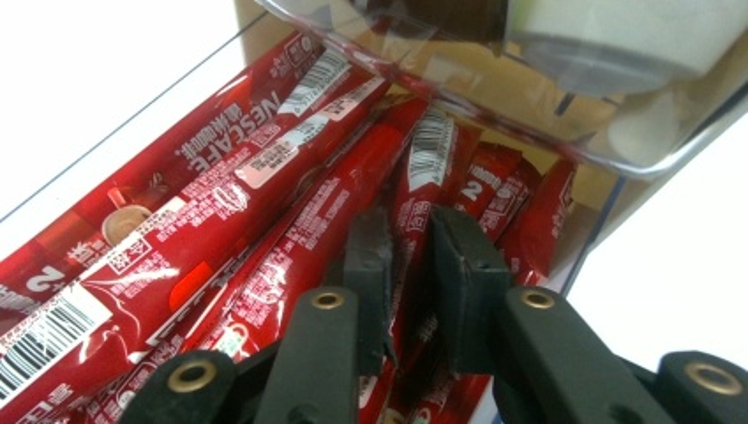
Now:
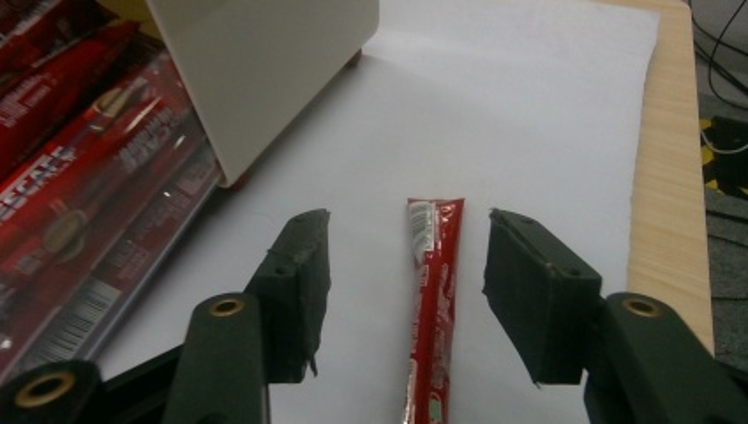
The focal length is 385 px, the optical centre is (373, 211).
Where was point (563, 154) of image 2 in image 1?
out of view
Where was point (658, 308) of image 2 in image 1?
on the gripper
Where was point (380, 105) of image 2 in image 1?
hidden
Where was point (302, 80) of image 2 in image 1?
hidden
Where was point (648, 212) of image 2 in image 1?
out of view
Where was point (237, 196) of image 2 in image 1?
hidden
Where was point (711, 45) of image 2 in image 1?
out of view
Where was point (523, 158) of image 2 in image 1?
out of view
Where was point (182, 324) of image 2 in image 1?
out of view
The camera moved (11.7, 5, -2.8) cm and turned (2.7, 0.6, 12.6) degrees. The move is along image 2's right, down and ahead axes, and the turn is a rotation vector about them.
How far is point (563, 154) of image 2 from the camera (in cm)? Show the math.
Same point in image 1: out of view, so can't triangulate
Depth ≈ 20.6 cm
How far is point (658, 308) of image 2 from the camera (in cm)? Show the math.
Same point in image 1: it moves with the camera, so can't triangulate
Depth ≈ 6.5 cm
